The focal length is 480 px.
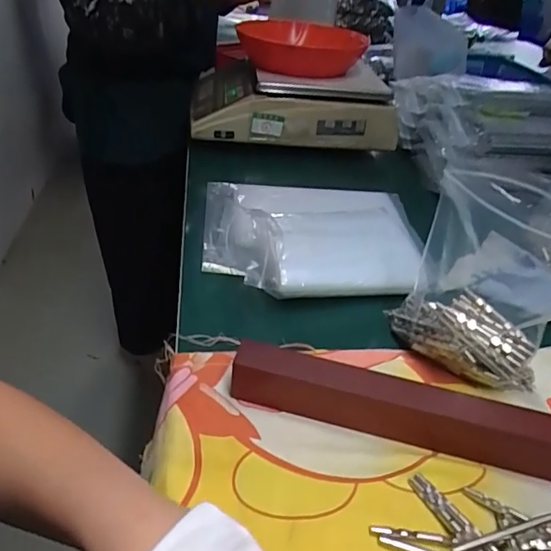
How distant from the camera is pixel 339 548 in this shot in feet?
0.900

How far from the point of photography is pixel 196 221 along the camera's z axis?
728 millimetres

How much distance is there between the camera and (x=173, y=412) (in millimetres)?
338

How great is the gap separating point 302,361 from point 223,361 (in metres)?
0.077

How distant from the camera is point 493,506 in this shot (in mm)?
299

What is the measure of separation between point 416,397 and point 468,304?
120 millimetres

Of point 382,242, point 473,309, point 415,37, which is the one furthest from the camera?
point 415,37

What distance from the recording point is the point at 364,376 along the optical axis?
0.329 meters

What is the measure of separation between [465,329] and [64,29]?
134.6 centimetres

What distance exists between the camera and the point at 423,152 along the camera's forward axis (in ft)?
2.415

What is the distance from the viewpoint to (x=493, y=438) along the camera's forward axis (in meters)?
0.320

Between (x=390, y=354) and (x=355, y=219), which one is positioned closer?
(x=390, y=354)

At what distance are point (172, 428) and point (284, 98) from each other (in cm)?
51.5

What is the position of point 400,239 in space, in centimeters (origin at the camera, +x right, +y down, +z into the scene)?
(13.1, -3.8, 50.0)

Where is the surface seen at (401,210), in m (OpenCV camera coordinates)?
(0.168, -0.086, 0.634)

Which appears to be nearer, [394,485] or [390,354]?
[394,485]

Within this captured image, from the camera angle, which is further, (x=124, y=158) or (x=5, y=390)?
(x=124, y=158)

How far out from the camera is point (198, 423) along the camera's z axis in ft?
1.083

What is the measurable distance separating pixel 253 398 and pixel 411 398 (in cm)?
11.3

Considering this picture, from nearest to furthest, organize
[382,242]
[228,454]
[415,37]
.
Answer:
[228,454]
[382,242]
[415,37]

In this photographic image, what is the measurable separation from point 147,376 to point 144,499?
122.2cm

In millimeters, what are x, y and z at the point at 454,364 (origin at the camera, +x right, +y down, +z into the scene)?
(144, 72, 383)

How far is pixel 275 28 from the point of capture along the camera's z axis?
0.742m
